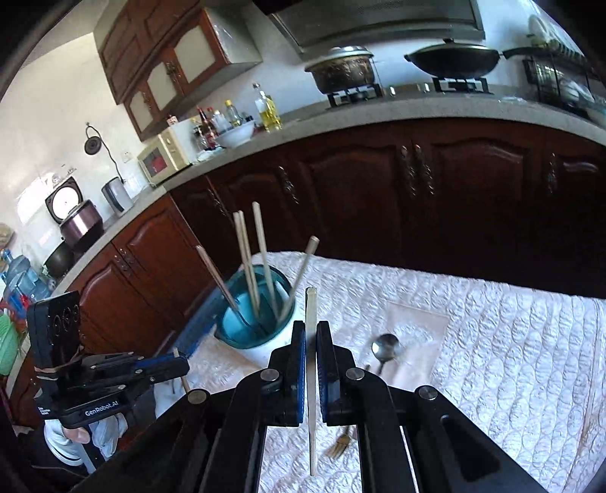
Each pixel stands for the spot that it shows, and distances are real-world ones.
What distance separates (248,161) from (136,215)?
680mm

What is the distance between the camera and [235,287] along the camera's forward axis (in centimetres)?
34.2

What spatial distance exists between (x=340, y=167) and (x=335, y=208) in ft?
0.493

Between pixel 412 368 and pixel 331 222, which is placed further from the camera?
pixel 331 222

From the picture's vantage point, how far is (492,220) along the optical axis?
1.650 feet

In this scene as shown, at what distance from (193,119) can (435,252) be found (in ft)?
4.523

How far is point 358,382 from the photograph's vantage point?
7.6 centimetres

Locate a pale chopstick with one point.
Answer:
(311, 379)

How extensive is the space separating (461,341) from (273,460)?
1.000ft

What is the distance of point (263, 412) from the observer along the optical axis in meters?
0.064

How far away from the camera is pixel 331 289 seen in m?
0.405

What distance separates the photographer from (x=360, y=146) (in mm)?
561

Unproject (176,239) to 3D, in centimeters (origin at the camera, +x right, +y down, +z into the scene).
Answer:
(-71.3, -16.8, 114.4)

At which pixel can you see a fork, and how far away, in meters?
(339, 446), 0.231 meters

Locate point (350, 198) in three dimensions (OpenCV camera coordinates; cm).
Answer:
(14.2, -22.1, 69.6)

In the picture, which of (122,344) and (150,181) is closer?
(122,344)

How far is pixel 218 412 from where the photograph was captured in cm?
6.3

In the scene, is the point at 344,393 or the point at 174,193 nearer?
the point at 344,393

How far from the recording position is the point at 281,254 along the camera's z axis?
503 mm
